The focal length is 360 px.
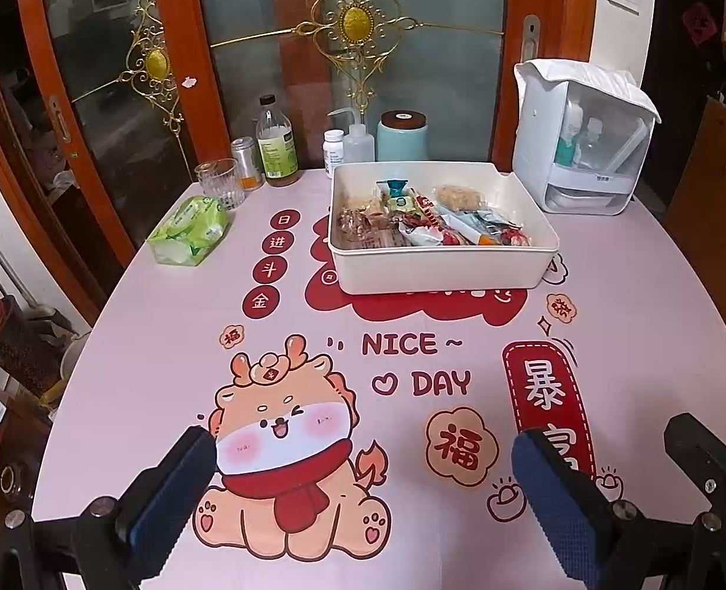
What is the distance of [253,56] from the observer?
0.614 meters

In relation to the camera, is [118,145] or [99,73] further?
[118,145]

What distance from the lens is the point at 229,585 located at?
0.252m

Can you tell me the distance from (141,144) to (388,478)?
3.152 ft

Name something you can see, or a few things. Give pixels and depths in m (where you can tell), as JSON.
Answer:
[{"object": "white rectangular bin", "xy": [445, 268], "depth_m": 0.467}, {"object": "glass", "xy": [218, 181]}, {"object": "teal canister", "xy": [401, 137], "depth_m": 0.637}, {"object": "white cabinet box", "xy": [580, 137], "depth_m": 0.548}, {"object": "green tissue pack", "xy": [190, 228], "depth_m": 0.587}]

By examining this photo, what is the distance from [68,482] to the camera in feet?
1.018

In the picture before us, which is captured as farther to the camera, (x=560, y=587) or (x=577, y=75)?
(x=577, y=75)

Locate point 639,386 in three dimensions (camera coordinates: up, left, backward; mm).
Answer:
(-115, -381, -379)

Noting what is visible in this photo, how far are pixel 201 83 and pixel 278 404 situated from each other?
0.678 meters

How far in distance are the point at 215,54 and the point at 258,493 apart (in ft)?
2.625

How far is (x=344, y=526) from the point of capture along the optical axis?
0.985ft

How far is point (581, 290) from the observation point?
503mm

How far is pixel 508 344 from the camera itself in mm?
440

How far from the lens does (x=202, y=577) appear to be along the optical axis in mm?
255

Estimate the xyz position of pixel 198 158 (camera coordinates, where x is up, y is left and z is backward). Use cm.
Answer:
(33.4, 39.1, -76.5)

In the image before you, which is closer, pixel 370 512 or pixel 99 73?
pixel 370 512

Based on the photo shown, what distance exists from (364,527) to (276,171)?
65.7 centimetres

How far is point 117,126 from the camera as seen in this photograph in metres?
0.720
